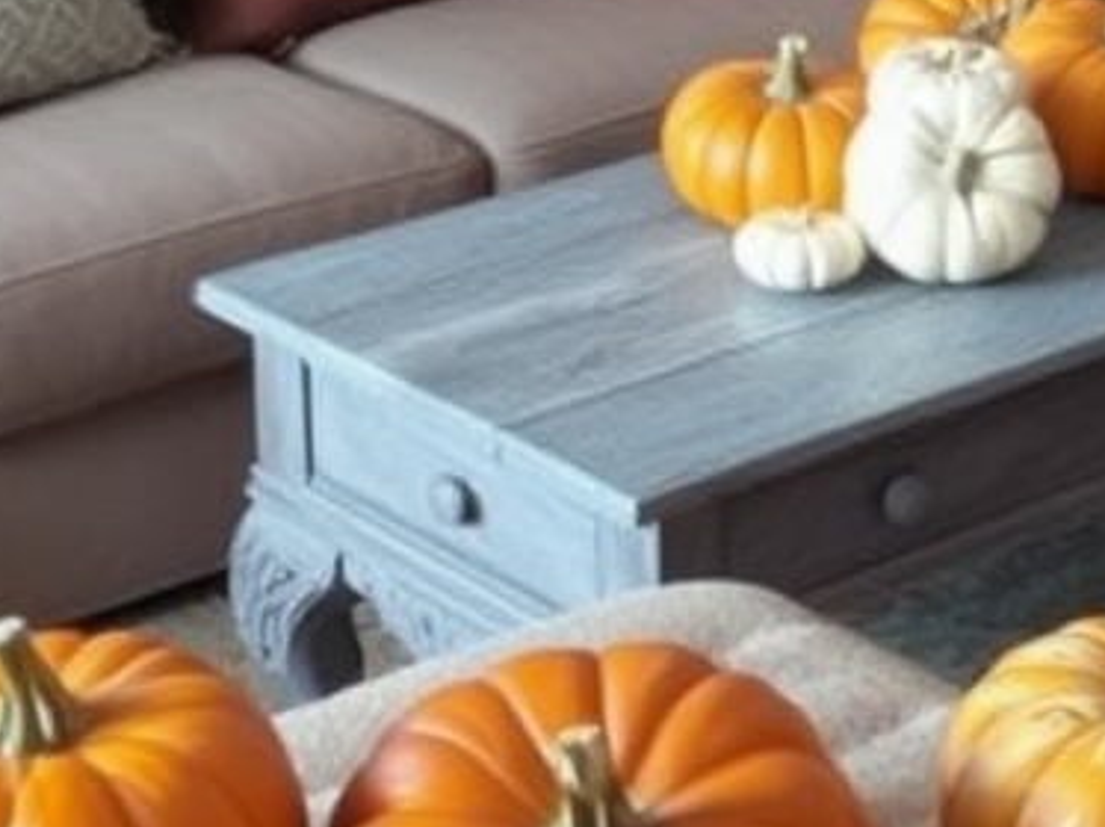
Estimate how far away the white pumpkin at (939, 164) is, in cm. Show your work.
Endpoints: (951, 39), (951, 289)
Real span ~ 18.6 cm
Apparent span = 289 - 39 = 250 px
Focal length ~ 3550 px
Depth = focal length * real span / apparent span = 3550 * 18.6 / 250 = 264.1 cm
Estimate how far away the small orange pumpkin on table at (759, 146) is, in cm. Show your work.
Endpoints: (656, 133), (853, 133)
Real span ~ 15.1 cm
Apparent span = 853 - 656 = 197 px
Depth = focal length * real span / apparent span = 3550 * 15.1 / 197 = 272.1 cm
